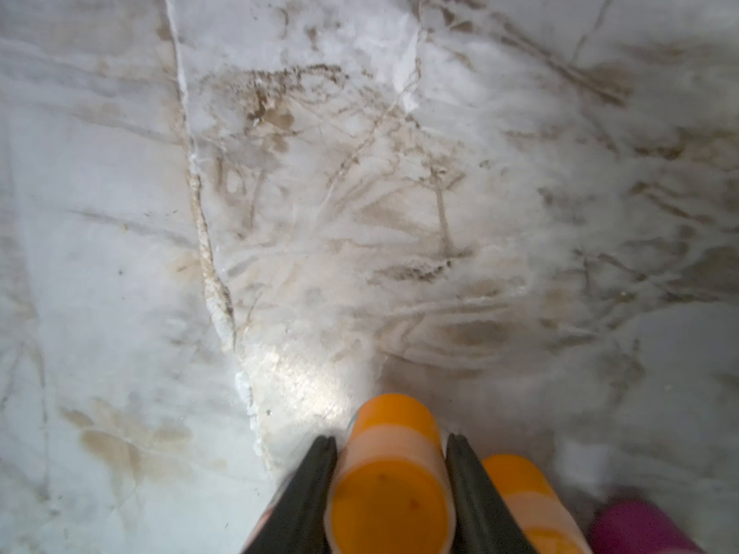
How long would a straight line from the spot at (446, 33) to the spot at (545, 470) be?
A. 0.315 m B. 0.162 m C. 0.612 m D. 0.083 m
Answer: B. 0.162 m
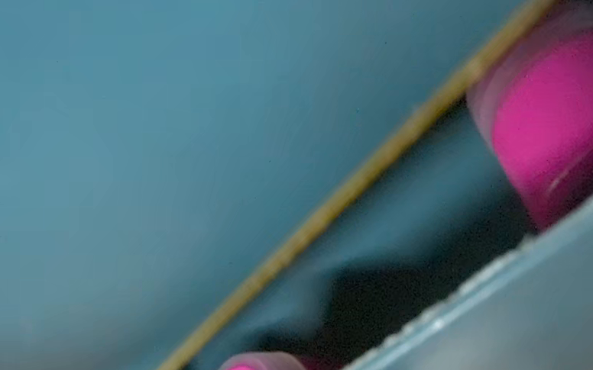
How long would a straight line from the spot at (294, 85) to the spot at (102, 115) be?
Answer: 0.016 m
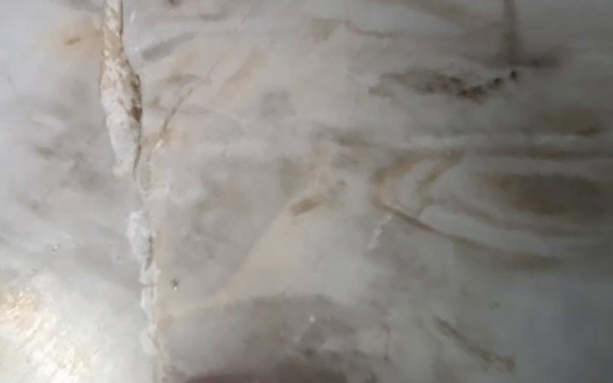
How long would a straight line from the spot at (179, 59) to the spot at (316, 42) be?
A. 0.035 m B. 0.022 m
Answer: A. 0.035 m
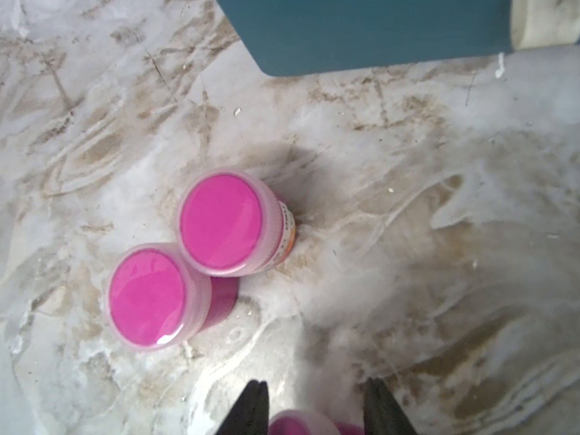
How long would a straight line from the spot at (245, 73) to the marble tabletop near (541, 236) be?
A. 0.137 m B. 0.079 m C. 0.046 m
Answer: A. 0.137 m
